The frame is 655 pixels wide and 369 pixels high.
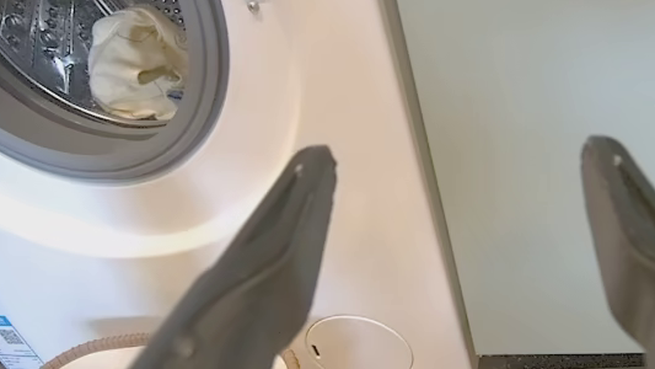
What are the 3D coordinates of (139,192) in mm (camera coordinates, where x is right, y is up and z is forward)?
(-175, -5, 631)

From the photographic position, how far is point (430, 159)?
0.491m

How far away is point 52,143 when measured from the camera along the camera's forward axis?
64.6cm

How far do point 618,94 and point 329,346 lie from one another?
407 mm

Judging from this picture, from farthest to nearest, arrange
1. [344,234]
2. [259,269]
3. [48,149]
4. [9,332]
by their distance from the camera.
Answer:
[9,332]
[48,149]
[344,234]
[259,269]

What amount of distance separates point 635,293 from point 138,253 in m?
0.622

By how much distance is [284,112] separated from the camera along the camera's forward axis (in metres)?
0.507

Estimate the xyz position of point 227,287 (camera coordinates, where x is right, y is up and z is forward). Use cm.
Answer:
(-1.2, -1.3, 8.6)

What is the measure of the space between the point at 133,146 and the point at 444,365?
0.374 metres

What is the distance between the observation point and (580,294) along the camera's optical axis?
523 millimetres

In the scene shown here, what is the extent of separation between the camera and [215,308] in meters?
0.083

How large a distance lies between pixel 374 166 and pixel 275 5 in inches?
5.92

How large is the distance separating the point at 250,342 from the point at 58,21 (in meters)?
0.703

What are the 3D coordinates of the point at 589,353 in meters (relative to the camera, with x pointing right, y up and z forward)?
(0.254, -0.169, 0.578)

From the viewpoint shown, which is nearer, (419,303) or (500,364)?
(419,303)

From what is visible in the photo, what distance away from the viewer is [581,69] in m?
0.391

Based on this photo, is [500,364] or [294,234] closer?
[294,234]

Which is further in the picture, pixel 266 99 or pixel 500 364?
pixel 500 364

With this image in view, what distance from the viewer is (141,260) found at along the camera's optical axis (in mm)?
661

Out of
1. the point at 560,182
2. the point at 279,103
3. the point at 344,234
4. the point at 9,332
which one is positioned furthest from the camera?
the point at 9,332

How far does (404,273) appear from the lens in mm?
569

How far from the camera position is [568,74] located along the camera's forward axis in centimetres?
39.7

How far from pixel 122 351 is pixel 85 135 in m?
0.222
